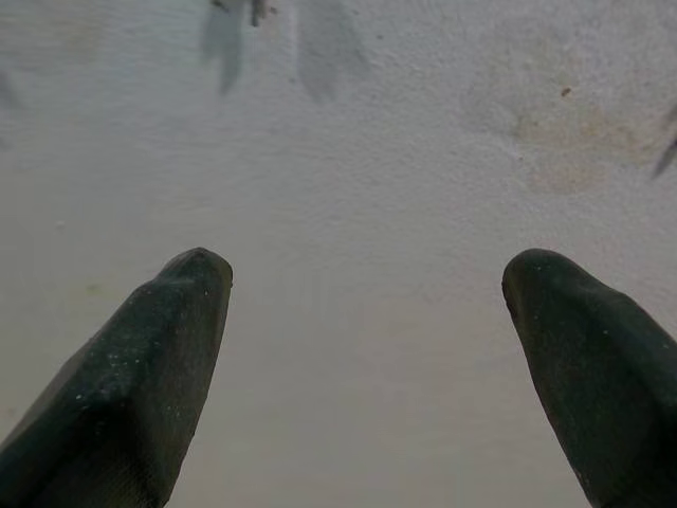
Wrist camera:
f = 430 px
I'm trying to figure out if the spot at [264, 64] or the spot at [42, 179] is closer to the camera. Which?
The spot at [264, 64]
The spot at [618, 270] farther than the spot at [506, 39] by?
Around 6 centimeters
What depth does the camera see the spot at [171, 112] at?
Around 22 centimeters
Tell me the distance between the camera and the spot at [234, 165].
Around 23 centimeters
